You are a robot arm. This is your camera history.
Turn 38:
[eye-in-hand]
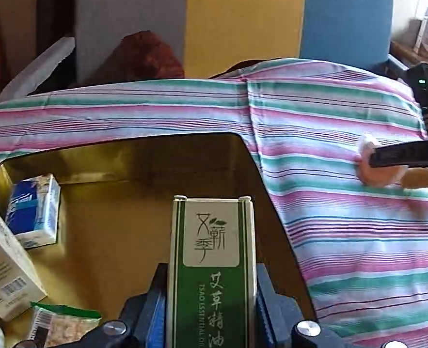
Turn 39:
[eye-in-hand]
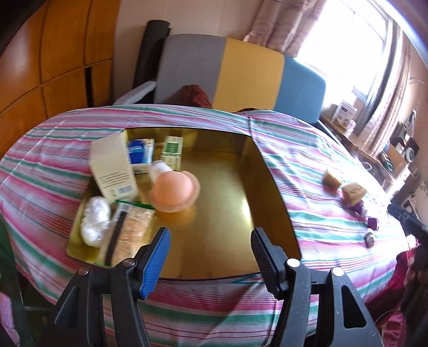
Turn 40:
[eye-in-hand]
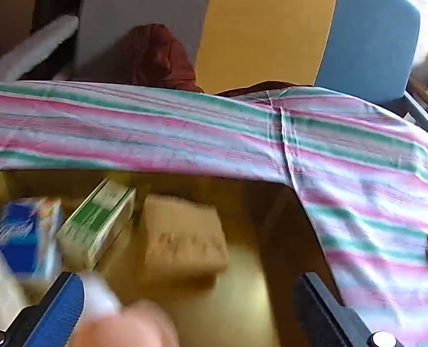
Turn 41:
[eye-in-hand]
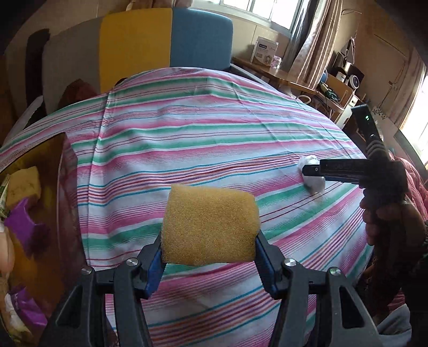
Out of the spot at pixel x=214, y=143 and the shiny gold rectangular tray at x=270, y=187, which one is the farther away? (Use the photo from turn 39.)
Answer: Looks like the spot at pixel x=214, y=143.
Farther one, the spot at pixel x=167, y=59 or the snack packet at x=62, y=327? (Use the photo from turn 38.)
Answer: The spot at pixel x=167, y=59, by depth.
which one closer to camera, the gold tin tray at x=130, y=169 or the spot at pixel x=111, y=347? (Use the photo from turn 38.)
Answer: The spot at pixel x=111, y=347 is closer to the camera.
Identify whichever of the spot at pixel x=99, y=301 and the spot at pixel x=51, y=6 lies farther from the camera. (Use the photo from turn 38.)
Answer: Probably the spot at pixel x=51, y=6.
